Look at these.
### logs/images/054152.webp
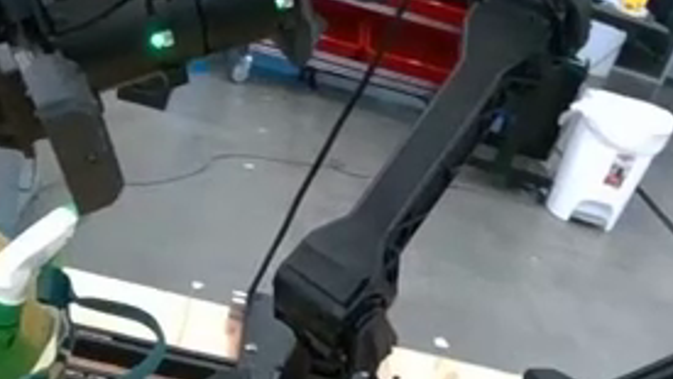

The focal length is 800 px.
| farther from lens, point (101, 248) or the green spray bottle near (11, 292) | Point (101, 248) |
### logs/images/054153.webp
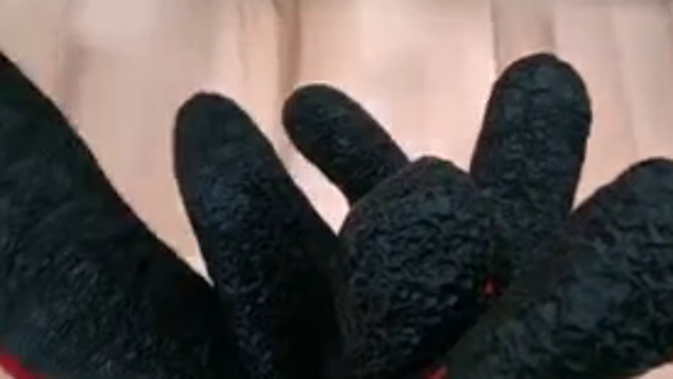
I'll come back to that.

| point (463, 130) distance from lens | 0.52 m |
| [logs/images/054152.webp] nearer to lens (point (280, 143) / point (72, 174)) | Point (72, 174) |
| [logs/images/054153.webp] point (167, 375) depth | 0.12 m |
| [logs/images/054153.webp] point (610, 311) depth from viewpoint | 0.08 m |
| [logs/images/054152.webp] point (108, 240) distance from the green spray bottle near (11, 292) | 2.10 m |
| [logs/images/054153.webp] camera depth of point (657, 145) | 0.53 m |
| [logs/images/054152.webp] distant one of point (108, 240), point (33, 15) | Point (108, 240) |
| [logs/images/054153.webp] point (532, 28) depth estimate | 0.57 m |
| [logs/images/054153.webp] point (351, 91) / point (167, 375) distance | 0.42 m |
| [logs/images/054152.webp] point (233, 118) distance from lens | 3.86 m |
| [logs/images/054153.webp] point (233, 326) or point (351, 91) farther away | Point (351, 91) |
